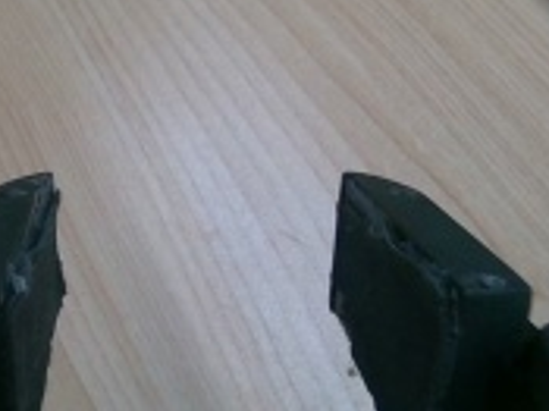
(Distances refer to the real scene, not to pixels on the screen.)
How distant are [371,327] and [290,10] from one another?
15.9 cm

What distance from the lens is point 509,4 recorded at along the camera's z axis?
0.787 feet

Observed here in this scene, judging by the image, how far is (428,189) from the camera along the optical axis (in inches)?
8.12

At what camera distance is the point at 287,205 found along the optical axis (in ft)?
0.66

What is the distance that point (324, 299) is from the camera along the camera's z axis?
0.19m

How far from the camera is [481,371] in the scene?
80 mm

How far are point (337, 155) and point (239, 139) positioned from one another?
1.14 inches

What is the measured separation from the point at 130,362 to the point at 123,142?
68 mm

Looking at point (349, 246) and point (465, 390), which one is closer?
point (465, 390)

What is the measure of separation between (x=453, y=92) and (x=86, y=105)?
4.47 inches

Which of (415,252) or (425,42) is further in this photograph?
(425,42)

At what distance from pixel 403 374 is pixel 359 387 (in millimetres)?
94

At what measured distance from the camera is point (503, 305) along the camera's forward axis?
3.07 inches

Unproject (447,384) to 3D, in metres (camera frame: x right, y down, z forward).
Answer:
(0.018, 0.020, 0.080)

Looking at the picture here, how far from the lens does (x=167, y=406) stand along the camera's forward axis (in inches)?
6.77

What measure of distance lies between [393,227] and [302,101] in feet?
0.42

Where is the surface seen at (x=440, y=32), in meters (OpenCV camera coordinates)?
(0.052, -0.056, 0.232)

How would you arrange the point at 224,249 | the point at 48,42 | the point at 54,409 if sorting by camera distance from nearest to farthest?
1. the point at 54,409
2. the point at 224,249
3. the point at 48,42

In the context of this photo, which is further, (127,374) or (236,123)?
(236,123)

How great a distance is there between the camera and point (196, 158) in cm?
20.4

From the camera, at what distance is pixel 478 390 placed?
0.264 feet

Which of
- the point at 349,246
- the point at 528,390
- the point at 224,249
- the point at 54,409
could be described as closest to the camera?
the point at 528,390

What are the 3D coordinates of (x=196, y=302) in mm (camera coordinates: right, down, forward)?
(-22, 26, 185)
